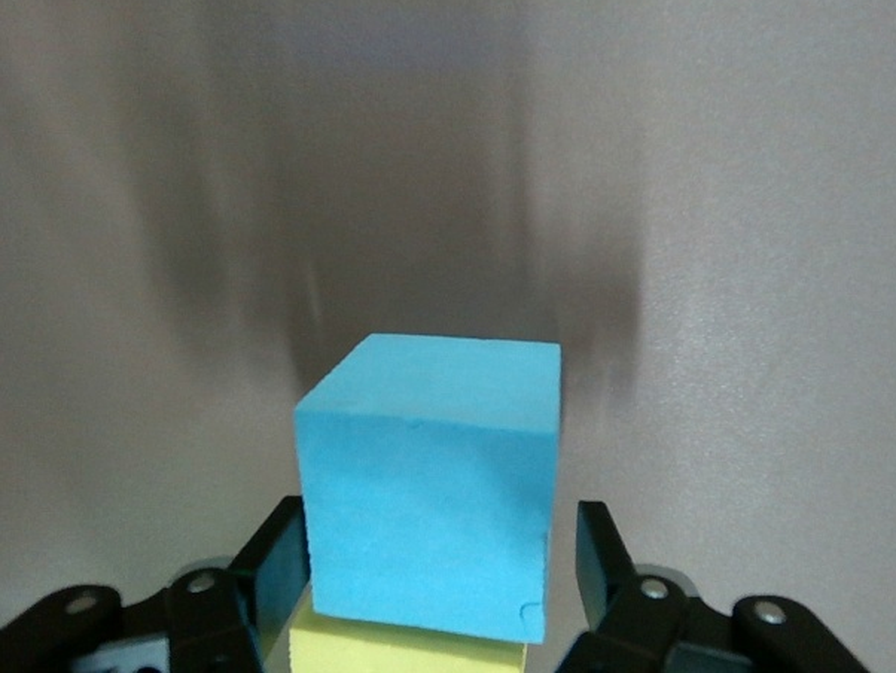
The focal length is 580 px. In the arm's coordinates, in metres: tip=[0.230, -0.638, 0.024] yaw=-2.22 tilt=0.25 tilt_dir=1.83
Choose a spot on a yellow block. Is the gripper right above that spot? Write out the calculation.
Yellow block: pixel (325, 643)
Going straight down, the gripper lands at: (444, 540)
Gap right in the picture: about -0.023 m
Gap up in the picture: about -0.009 m
Picture right, in the arm's axes = (cos(yaw), sin(yaw)) = (cos(-2.22), sin(-2.22)) = (-0.605, -0.797)
Picture up, in the arm's axes = (-sin(yaw), cos(yaw)) = (0.797, -0.605)
Move = gap right * picture right + gap up * picture up = -0.023 * (-0.605, -0.797) + (-0.009) * (0.797, -0.605) = (0.007, 0.024) m
Target = tip + move = (0.230, -0.638) + (0.007, 0.024) = (0.237, -0.614) m
Distance to move = sqrt(0.007^2 + 0.024^2) = 0.025 m
Lined up (within 0.02 m)? 0.025 >= 0.02, so no
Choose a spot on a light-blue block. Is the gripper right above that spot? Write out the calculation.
Light-blue block: pixel (427, 435)
Going straight down, the gripper lands at: (444, 540)
Gap right in the picture: about 0.004 m
Gap up in the picture: about 0.048 m
Picture right, in the arm's axes = (cos(yaw), sin(yaw)) = (cos(-2.22), sin(-2.22)) = (-0.605, -0.797)
Picture up, in the arm's axes = (-sin(yaw), cos(yaw)) = (0.797, -0.605)
Move = gap right * picture right + gap up * picture up = 0.004 * (-0.605, -0.797) + 0.048 * (0.797, -0.605) = (0.036, -0.032) m
Target = tip + move = (0.230, -0.638) + (0.036, -0.032) = (0.266, -0.670) m
Distance to move = sqrt(0.036^2 + (-0.032)^2) = 0.048 m
Lined up (within 0.02 m)? 0.048 >= 0.02, so no
